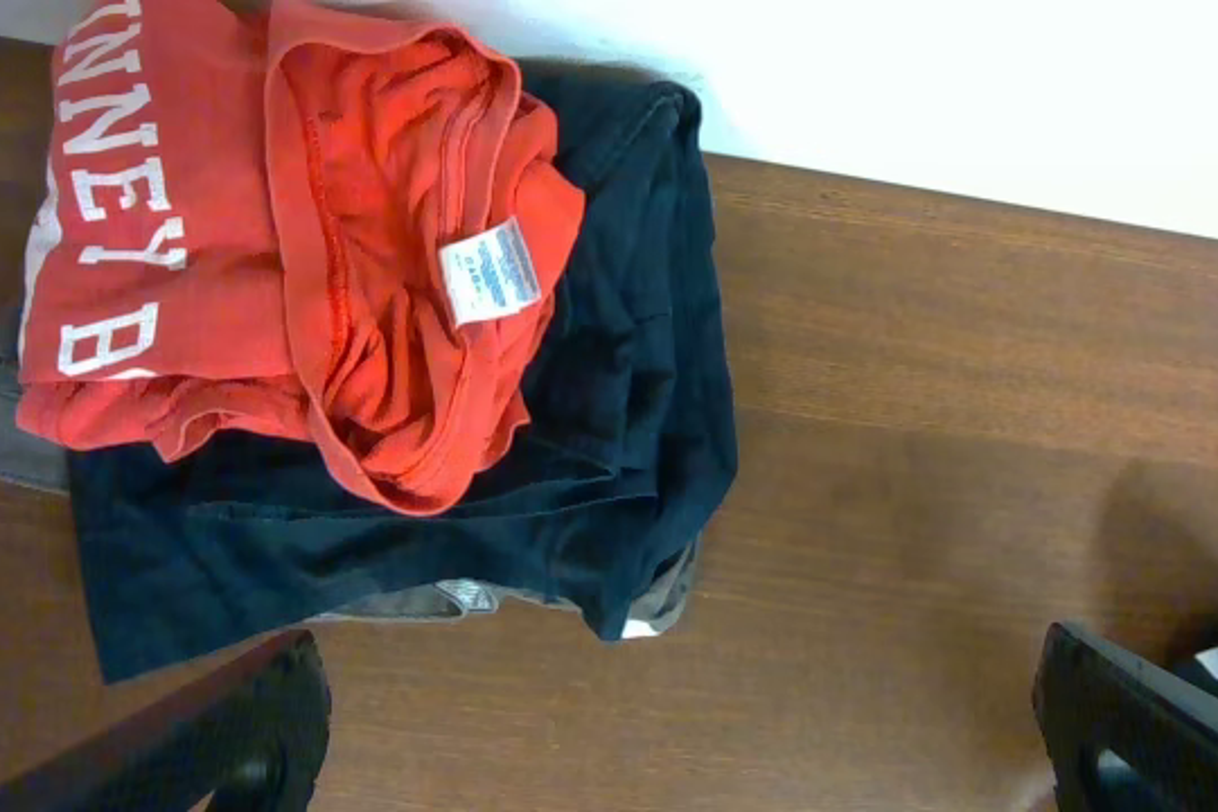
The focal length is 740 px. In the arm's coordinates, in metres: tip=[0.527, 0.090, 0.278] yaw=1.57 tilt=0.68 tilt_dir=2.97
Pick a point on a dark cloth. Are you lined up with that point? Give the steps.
Dark cloth: at (231, 544)
Going straight down, the gripper lands at: (616, 600)
Error right in the image ≈ -0.159 m
Error up in the image ≈ 0.020 m
Image right, in the arm's axes = (cos(yaw), sin(yaw)) = (cos(1.57), sin(1.57)) = (0.001, 1.000)
Image up, in the arm's axes = (-sin(yaw), cos(yaw)) = (-1.000, 0.001)
Move = error right × image right + error up × image up = -0.159 × (0.001, 1.000) + 0.020 × (-1.000, 0.001) = (-0.020, -0.159) m
New position = tip + move = (0.527, 0.090) + (-0.020, -0.159) = (0.507, -0.069) m
Length of the move = √((-0.020)² + (-0.159)²) = 0.160 m
Lined up (within 0.02 m)? 0.160 ≥ 0.02, so no
